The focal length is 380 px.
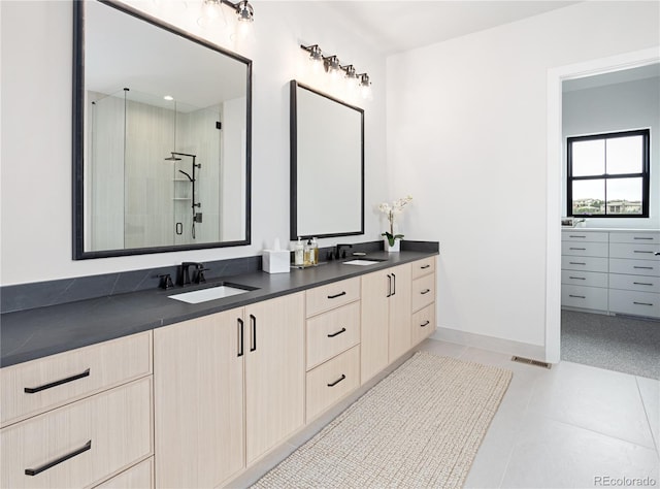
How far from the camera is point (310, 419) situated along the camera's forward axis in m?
1.94

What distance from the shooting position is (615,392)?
2488mm

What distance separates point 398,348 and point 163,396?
6.21 ft

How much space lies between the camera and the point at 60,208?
147cm

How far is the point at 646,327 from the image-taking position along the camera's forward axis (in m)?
3.87

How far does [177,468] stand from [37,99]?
1.44 m

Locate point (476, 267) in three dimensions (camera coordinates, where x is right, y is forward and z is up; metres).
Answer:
(1.31, 3.35, -0.21)

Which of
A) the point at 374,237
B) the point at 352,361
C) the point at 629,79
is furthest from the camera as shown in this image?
the point at 629,79

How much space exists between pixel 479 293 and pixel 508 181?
1004mm

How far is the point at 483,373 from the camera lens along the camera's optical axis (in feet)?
9.18

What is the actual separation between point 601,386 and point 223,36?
3297 mm

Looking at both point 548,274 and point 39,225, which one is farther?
point 548,274

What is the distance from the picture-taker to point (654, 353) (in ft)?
10.4

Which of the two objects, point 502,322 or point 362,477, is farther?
point 502,322

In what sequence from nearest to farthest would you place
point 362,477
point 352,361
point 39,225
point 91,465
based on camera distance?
point 91,465 → point 39,225 → point 362,477 → point 352,361

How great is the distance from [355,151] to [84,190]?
2.20m

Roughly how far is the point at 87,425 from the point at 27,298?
61 cm

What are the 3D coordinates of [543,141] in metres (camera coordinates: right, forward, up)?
(1.70, 2.99, 0.82)

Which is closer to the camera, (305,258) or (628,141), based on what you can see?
(305,258)

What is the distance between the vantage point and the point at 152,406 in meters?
1.23

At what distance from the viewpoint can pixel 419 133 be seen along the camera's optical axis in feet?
11.7

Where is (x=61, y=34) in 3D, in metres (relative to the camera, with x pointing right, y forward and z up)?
(-1.04, 1.46, 0.81)

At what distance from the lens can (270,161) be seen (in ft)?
7.96
